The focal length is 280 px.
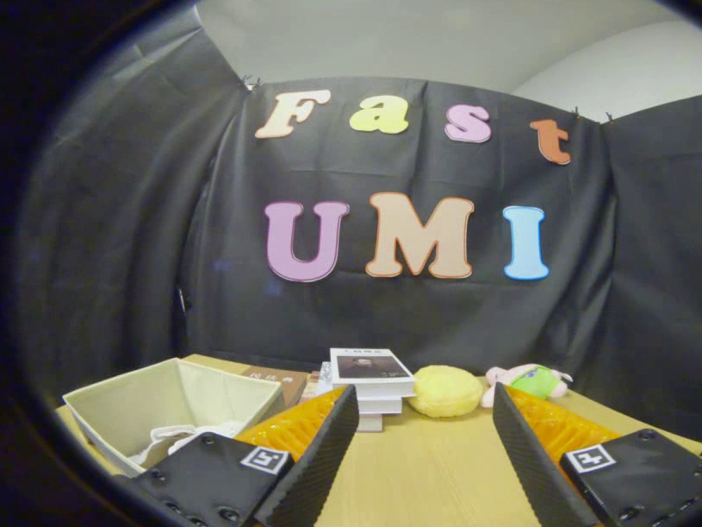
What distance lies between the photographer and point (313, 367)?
0.96 meters

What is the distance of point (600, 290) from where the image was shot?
0.81 m

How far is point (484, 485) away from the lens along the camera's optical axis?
253 mm

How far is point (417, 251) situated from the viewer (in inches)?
37.89

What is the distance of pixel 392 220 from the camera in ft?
3.22

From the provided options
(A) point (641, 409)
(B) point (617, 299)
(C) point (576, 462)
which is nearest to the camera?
(C) point (576, 462)

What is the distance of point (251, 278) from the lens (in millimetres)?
1017

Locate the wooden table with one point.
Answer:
[429,496]

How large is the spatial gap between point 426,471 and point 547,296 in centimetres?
85.7

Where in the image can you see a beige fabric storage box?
(135,404)

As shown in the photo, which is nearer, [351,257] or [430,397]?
[430,397]

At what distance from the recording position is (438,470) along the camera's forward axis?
316 millimetres

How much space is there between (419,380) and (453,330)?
0.43 m

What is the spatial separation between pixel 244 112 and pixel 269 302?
3.299 ft

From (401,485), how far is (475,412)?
30.6 centimetres

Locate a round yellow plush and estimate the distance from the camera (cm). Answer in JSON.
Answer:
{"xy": [445, 391], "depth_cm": 50.1}

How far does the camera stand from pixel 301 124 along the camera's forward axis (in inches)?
41.92

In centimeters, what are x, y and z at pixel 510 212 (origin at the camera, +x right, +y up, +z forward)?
(58.3, 23.3, 92.3)

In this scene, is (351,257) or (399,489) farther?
(351,257)

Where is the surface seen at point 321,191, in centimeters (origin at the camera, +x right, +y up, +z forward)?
(-12.0, 30.4, 102.2)
